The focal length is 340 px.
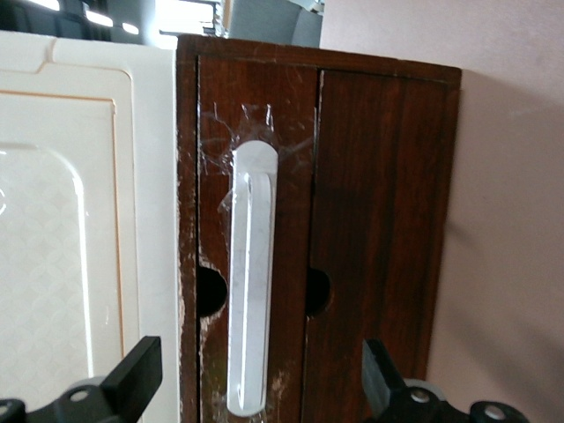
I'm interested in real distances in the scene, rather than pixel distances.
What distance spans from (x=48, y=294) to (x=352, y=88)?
0.255 metres

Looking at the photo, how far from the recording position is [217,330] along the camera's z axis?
256mm

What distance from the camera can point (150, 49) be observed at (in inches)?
8.68

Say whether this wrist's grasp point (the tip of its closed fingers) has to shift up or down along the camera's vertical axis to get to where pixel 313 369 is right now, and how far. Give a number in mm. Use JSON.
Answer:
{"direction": "down", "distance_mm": 72}

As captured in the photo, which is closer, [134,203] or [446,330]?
[134,203]

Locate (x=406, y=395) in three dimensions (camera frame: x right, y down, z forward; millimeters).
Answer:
(38, 55, 105)

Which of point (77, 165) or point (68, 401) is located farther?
point (77, 165)

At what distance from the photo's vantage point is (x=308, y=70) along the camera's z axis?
0.229 meters

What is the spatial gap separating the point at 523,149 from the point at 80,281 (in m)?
0.303

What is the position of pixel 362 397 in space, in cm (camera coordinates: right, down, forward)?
(6.7, 15.6, 29.4)

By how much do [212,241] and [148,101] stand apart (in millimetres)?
103

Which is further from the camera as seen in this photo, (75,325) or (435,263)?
(435,263)

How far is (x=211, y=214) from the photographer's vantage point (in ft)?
0.778

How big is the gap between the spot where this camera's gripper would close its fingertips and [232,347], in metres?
0.104

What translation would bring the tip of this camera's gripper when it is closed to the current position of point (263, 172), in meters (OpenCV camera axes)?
(-0.002, -0.082, 0.068)

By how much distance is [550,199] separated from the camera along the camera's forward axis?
190 millimetres

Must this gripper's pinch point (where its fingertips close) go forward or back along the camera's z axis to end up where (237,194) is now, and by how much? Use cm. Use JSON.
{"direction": "forward", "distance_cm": 6.9}

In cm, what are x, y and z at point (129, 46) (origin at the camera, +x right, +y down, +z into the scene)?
(-10.0, -11.0, 21.9)

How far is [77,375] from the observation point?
25.0 centimetres

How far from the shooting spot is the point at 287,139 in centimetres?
23.6

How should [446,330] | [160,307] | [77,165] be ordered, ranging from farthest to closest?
[446,330]
[160,307]
[77,165]

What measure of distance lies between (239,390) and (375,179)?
19.0 cm

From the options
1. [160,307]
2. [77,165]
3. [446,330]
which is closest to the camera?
[77,165]

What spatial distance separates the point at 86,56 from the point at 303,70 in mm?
138

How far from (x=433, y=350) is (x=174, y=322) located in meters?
0.218

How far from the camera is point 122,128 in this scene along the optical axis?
224 mm

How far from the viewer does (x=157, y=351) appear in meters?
0.141
